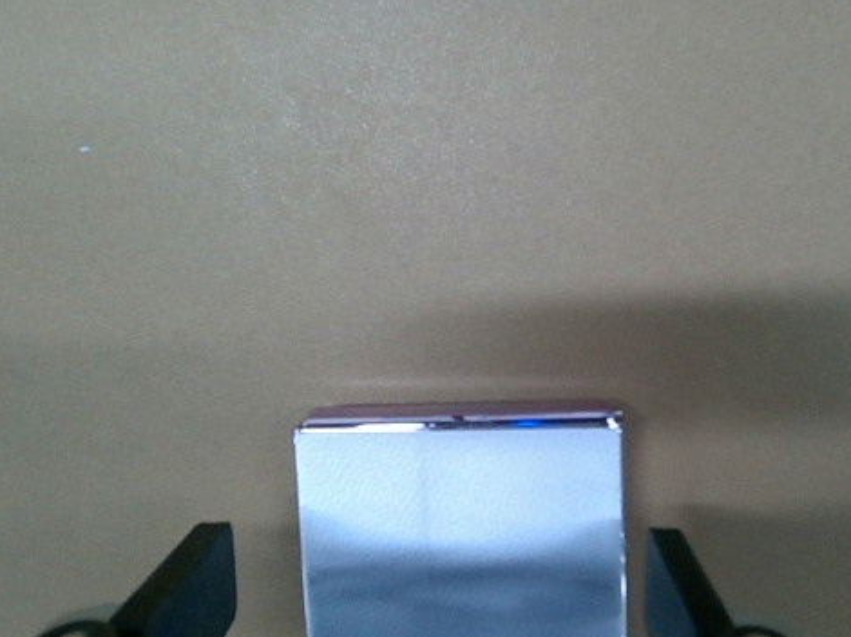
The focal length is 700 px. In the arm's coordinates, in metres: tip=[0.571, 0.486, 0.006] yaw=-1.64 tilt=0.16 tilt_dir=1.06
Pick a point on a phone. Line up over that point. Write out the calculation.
Phone: at (462, 549)
Where the gripper would land: (447, 545)
Error right in the picture ≈ 0.004 m
Error up in the picture ≈ 0.001 m
Picture right, in the arm's axes = (cos(yaw), sin(yaw)) = (cos(-1.64), sin(-1.64)) = (-0.069, -0.998)
Picture up, in the arm's axes = (-sin(yaw), cos(yaw)) = (0.998, -0.069)
Move = error right × picture right + error up × picture up = 0.004 × (-0.069, -0.998) + 0.001 × (0.998, -0.069) = (0.001, -0.004) m
Goal = tip + move = (0.571, 0.486) + (0.001, -0.004) = (0.572, 0.482) m
Distance to move = √(0.001² + (-0.004)²) = 0.004 m
Lined up already (within 0.02 m)? 0.004 < 0.02, so yes
